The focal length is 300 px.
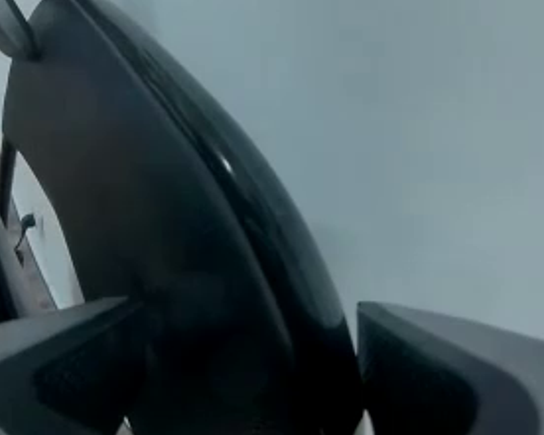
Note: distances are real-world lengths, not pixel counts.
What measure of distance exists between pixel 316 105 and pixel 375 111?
28 mm

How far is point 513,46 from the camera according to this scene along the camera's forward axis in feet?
0.256

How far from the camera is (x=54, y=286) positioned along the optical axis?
2.400 ft

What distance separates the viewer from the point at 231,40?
0.142m

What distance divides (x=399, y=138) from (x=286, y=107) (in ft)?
0.184

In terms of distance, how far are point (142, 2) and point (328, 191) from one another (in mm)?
191

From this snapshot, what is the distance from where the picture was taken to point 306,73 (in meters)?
0.127

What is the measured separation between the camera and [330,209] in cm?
14.8

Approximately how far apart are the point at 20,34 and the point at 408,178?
246 millimetres

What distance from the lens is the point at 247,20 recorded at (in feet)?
0.433

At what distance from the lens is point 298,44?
123 mm

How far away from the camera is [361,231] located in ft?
0.466

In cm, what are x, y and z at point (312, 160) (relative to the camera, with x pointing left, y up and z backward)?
(-2.0, 2.8, -14.3)

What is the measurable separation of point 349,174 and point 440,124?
0.148 feet

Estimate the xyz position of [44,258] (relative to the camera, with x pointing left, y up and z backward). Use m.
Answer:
(0.638, -0.144, -0.723)

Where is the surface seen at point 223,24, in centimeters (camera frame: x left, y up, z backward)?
(2.6, 10.6, -14.0)

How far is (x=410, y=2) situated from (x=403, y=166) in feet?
0.217

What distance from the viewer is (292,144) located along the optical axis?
0.481ft
